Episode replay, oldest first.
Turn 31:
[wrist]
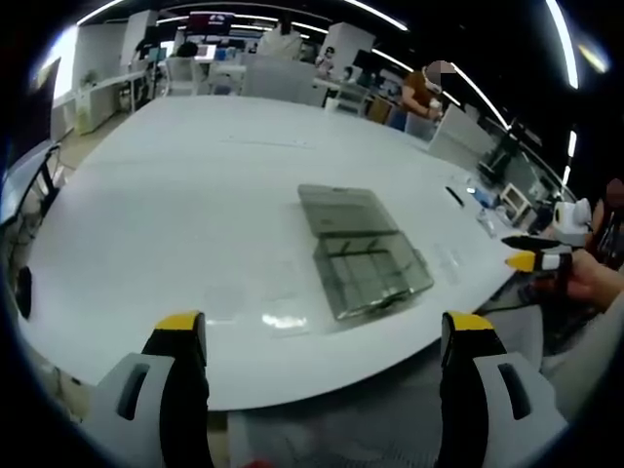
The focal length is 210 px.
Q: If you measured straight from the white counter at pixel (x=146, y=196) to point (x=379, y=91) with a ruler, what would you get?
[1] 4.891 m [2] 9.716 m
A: [1]
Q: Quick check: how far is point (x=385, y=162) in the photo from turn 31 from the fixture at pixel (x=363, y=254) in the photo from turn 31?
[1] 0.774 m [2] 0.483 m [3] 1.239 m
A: [2]
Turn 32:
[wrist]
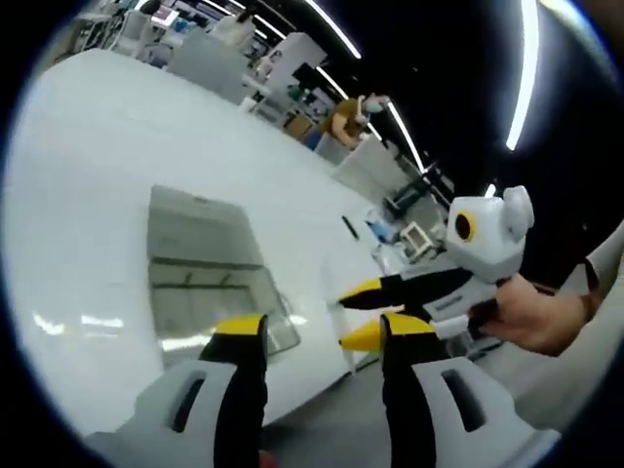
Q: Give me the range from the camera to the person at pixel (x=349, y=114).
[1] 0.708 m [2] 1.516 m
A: [2]
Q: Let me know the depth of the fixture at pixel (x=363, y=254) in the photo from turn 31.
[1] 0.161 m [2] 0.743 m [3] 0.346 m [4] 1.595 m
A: [3]
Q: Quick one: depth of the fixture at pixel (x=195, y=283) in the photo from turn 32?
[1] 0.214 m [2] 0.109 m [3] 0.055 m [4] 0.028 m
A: [1]
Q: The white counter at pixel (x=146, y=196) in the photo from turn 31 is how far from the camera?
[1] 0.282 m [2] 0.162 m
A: [1]
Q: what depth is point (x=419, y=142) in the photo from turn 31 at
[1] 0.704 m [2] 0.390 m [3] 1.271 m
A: [3]
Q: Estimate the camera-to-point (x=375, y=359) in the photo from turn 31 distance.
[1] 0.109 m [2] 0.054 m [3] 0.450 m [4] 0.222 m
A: [4]
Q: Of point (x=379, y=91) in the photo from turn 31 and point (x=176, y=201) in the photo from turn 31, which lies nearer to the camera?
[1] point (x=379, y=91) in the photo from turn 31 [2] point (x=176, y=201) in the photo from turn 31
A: [2]
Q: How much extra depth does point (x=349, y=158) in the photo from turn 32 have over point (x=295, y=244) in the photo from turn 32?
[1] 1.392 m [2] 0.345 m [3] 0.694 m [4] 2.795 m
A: [3]
